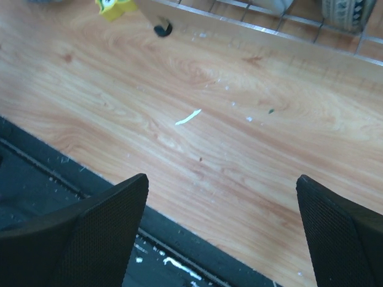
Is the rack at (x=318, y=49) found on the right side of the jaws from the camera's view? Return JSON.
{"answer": true}
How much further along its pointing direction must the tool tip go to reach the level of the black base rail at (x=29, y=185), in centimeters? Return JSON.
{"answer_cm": 9.7}
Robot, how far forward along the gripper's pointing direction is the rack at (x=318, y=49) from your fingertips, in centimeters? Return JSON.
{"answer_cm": 12.5}
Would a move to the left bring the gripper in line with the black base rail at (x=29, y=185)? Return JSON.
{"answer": true}
